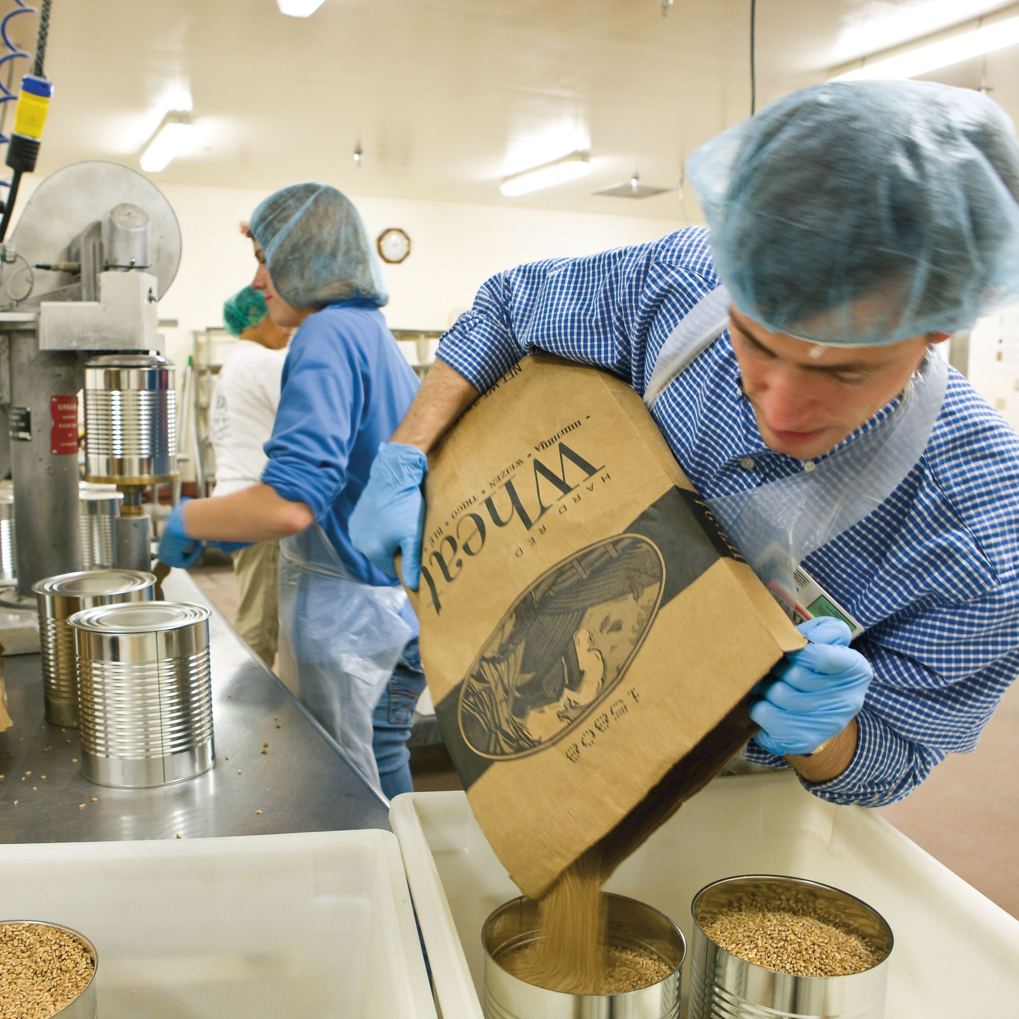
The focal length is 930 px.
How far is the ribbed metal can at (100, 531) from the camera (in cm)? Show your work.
Opposite edges: (101, 483), (98, 568)
True size ≈ 17.0 cm
Apparent size = sqrt((101 - 98)^2 + (568 - 483)^2) = 85 px
Depth = focal length * true size / apparent size = 930 * 17.0 / 85 = 186.0 cm
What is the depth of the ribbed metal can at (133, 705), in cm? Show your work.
Opposite edges: (141, 601), (141, 787)
True size ≈ 21.9 cm
Apparent size = 787 - 601 = 186 px
Depth = focal length * true size / apparent size = 930 * 21.9 / 186 = 109.5 cm
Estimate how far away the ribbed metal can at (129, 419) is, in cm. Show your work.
Opposite edges: (129, 354), (129, 484)
True size ≈ 18.5 cm
Apparent size = 484 - 354 = 130 px
Depth = focal length * true size / apparent size = 930 * 18.5 / 130 = 132.3 cm
